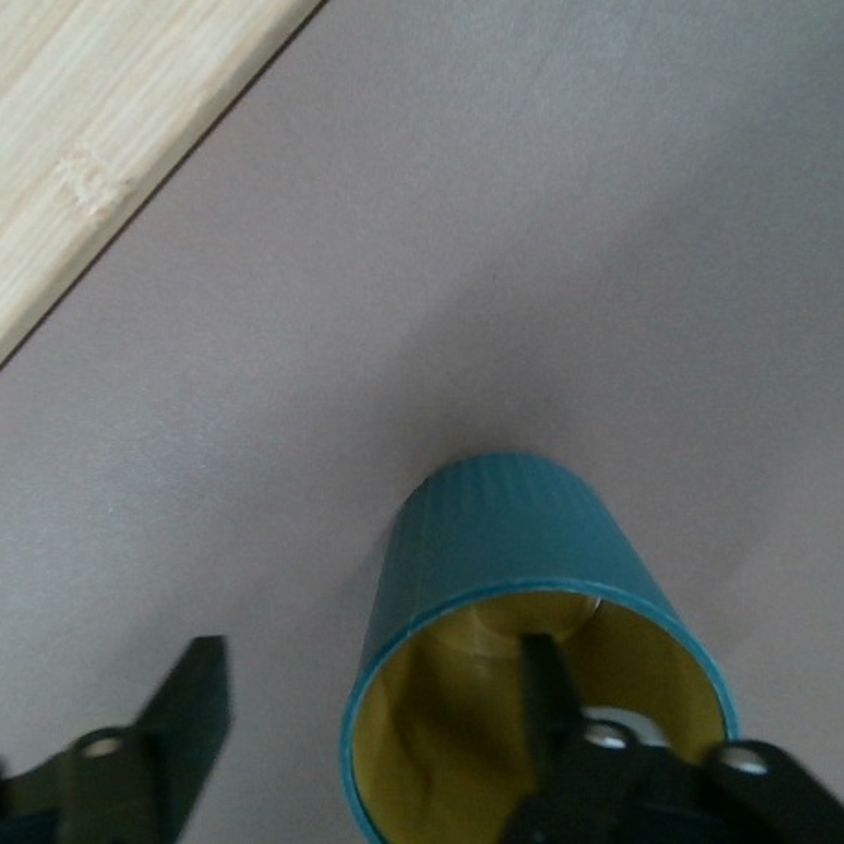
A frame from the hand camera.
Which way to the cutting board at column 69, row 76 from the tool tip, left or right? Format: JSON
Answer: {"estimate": "left"}
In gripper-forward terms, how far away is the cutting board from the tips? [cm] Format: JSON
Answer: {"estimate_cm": 4.8}
